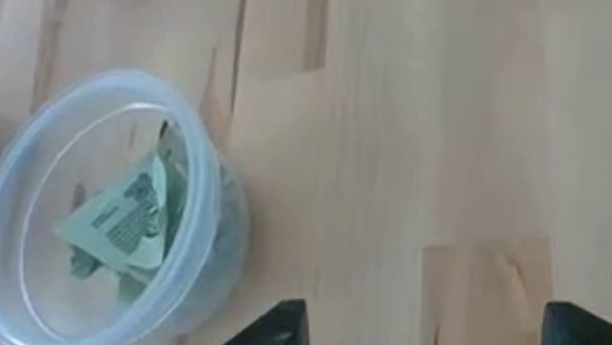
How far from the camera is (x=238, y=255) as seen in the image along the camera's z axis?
25.9cm

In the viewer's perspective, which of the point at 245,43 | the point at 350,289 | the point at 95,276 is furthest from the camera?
the point at 245,43

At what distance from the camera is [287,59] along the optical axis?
294 mm

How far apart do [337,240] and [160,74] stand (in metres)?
0.133

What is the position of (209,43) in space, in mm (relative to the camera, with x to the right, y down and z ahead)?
(-43, -59, 321)

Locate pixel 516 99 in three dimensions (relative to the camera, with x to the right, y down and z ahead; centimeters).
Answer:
(7.4, -2.5, 23.4)

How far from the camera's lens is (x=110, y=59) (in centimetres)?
35.2

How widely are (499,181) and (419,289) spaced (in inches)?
1.78

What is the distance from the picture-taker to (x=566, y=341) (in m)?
0.090

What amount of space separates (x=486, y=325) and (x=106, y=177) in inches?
7.56

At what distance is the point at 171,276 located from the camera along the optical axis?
8.42 inches

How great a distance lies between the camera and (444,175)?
237 millimetres

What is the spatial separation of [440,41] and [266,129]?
79 mm

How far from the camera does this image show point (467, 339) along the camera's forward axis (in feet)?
0.697

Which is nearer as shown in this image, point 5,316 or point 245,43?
point 5,316

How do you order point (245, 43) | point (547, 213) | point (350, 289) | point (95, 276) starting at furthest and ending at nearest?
1. point (245, 43)
2. point (95, 276)
3. point (350, 289)
4. point (547, 213)

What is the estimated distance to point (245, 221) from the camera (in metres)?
0.263

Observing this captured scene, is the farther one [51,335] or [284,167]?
[284,167]

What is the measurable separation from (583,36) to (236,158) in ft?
0.469

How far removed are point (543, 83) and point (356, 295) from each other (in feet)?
0.323

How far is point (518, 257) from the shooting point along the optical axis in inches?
8.41

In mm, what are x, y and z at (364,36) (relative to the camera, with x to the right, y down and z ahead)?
(24, -54, 278)

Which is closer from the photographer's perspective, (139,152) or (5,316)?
(5,316)
